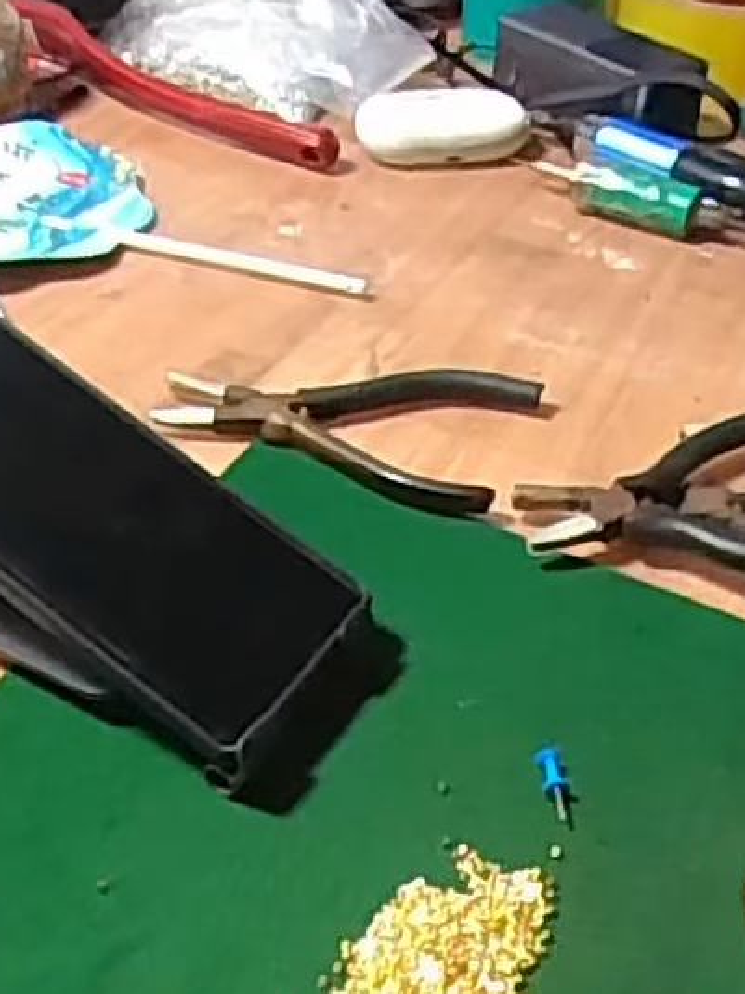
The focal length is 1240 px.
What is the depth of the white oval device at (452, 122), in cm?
65.9
